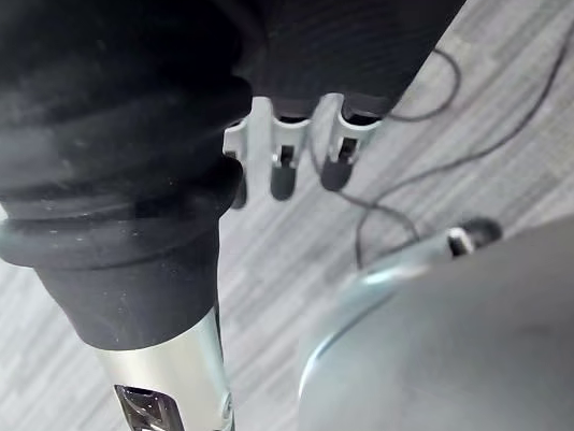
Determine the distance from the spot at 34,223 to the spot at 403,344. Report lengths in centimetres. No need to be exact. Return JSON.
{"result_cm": 16}
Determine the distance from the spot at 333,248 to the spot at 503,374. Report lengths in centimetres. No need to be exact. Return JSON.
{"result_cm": 39}
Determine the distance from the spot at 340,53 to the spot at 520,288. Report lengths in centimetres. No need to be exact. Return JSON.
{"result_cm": 12}
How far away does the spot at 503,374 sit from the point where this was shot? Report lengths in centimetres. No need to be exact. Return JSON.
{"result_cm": 11}
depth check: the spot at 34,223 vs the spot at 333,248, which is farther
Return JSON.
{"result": "spot at 333,248"}
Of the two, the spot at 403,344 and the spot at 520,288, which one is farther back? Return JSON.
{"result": "spot at 403,344"}
